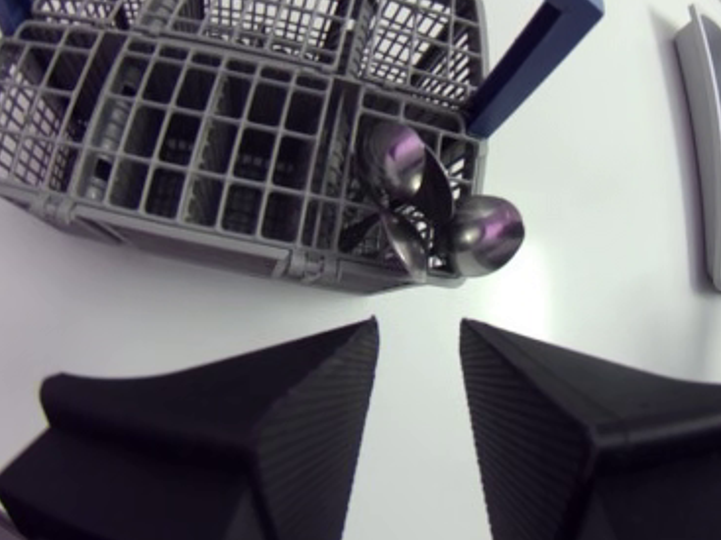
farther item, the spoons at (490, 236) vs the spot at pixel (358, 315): The spot at pixel (358, 315).
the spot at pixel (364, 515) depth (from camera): 26.1 cm.
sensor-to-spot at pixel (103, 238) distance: 22.4 cm.
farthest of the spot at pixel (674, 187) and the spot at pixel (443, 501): The spot at pixel (674, 187).
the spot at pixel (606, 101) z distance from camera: 35.8 cm.
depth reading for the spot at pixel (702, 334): 35.6 cm.
